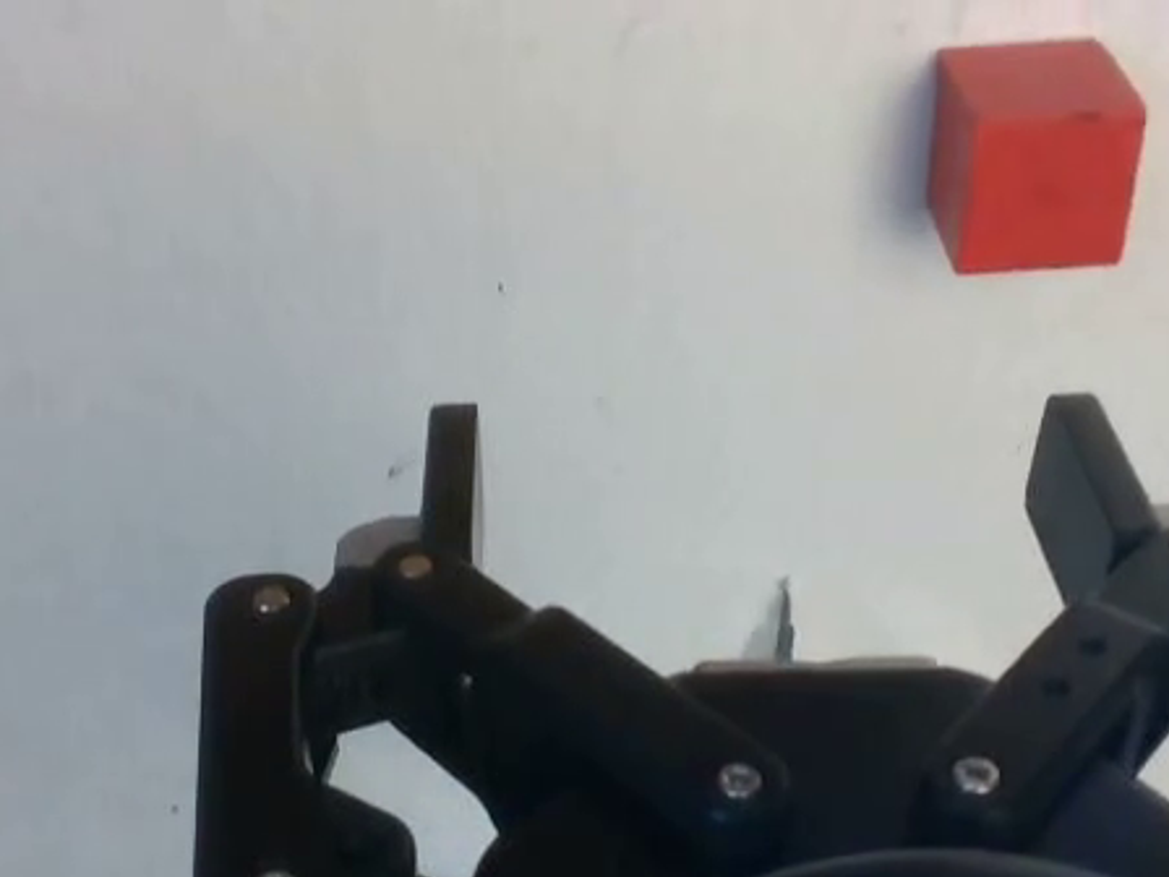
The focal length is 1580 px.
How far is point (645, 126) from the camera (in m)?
0.493
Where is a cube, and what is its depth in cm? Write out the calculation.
Location: (1037, 157)
Edge pixels: (930, 156), (1141, 156)
Apparent span = 1141 - 930 = 211 px
True span ≈ 6.3 cm
Depth = focal length × true span / apparent span = 1580 × 6.3 / 211 = 47.2 cm
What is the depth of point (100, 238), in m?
0.519
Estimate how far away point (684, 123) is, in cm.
49.3
